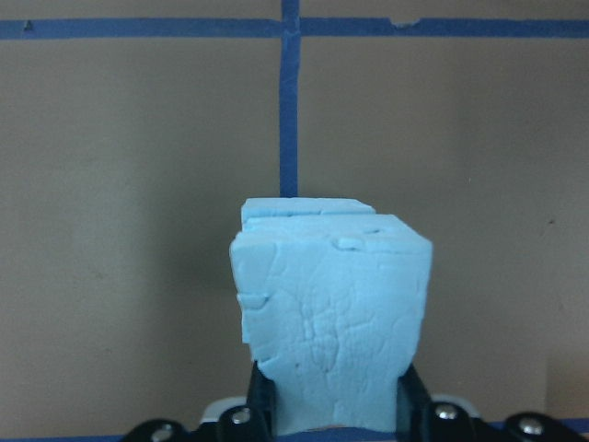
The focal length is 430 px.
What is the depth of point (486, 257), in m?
0.25
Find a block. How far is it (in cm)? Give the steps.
Position in the image: (332, 285)
Edge pixels: (242, 317), (421, 317)
Size in pixels = 421 - 242 = 179 px
Real size: about 5.8 cm
Depth = focal length * real size / size in pixels = 430 * 5.8 / 179 = 13.9 cm
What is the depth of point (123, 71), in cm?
22.9
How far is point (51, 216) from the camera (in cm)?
23.8
